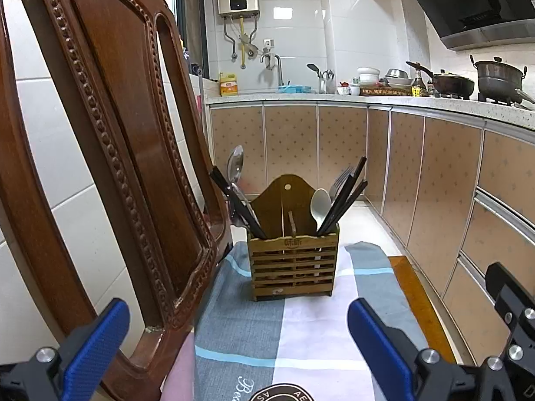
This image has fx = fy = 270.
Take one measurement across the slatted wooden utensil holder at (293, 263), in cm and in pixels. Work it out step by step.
Physical size ≈ 20.5 cm
Opposite edges: (289, 174), (297, 295)
Apparent size = √((297 - 289)² + (295 - 174)²) = 121 px
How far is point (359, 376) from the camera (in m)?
0.281
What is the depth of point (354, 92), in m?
1.636
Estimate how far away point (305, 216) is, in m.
0.442
